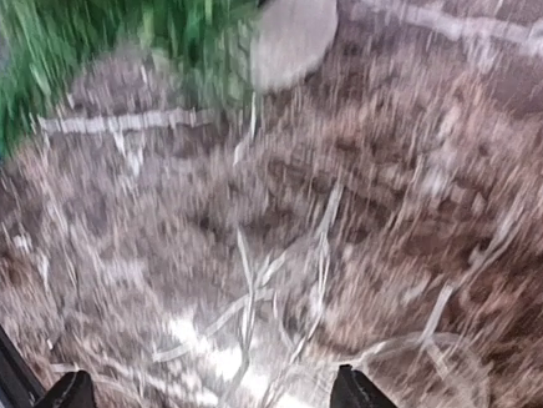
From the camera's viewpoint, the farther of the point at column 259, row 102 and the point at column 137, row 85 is the point at column 137, row 85.
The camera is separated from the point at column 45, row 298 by 302 millimeters.
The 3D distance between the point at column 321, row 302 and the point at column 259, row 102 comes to 120 millimeters.
